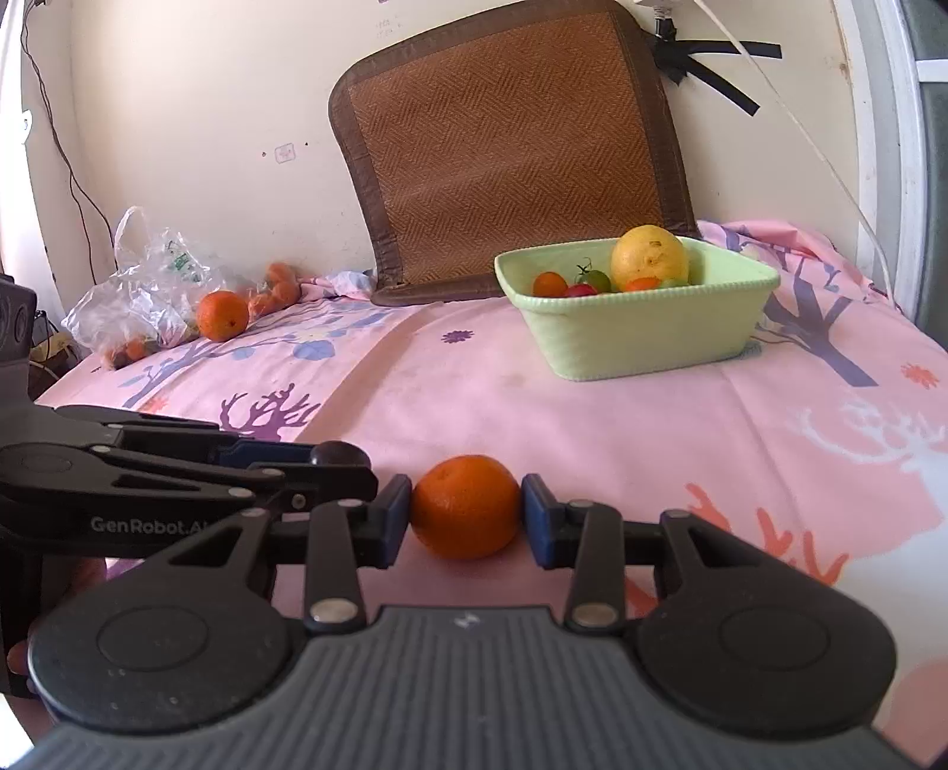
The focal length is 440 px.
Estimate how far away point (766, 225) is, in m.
0.393
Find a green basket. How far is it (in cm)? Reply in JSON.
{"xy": [630, 332], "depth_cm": 22.3}
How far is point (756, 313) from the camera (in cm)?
22.0
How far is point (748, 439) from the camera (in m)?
0.175
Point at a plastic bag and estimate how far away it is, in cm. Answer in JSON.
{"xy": [136, 314], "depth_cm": 52.3}
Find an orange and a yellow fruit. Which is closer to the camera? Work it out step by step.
Orange: at (466, 503), depth ≈ 13.0 cm
Yellow fruit: at (646, 252), depth ≈ 30.7 cm
Compare the depths: 13.0 < 30.7
Answer: orange
